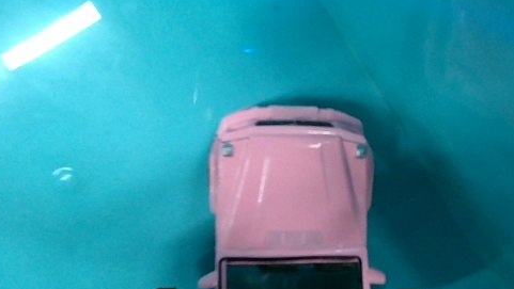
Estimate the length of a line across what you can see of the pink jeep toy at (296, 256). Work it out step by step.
True size ≈ 4.8 cm
Edges: (215, 256), (367, 256)
Apparent size = 367 - 215 = 152 px
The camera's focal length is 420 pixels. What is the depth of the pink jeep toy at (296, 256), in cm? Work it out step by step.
Distance from the camera = focal length × true size / apparent size = 420 × 4.8 / 152 = 13.3 cm
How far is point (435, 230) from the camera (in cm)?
17.3
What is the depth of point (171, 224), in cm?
15.8
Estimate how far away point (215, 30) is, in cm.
14.1
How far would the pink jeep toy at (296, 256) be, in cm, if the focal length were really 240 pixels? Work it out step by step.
Distance from the camera = focal length × true size / apparent size = 240 × 4.8 / 152 = 7.6 cm
